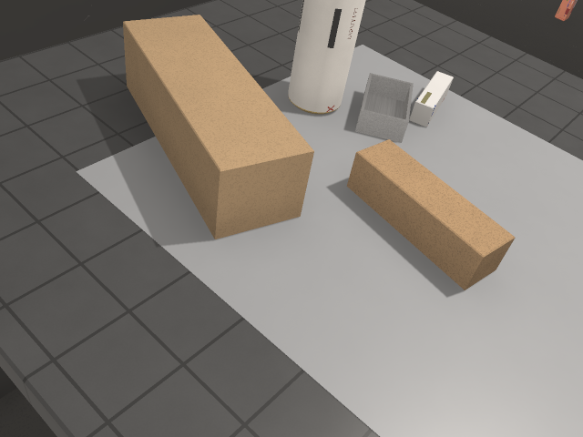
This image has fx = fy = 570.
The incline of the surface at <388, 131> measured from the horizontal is 90 deg.
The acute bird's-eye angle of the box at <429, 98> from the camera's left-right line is 63 deg.
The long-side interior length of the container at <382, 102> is 2.6 inches.
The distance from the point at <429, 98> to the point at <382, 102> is 1.9 inches.
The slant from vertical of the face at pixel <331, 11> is 0 deg.
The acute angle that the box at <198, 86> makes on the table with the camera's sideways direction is 62 deg.
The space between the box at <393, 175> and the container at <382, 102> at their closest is 2.1 inches.
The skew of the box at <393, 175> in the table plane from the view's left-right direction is 52 deg.
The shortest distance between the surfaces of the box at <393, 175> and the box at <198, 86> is 2.2 inches.
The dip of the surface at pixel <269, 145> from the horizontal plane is 0 deg.
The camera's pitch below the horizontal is 43 deg.
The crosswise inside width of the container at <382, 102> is 1.5 inches.
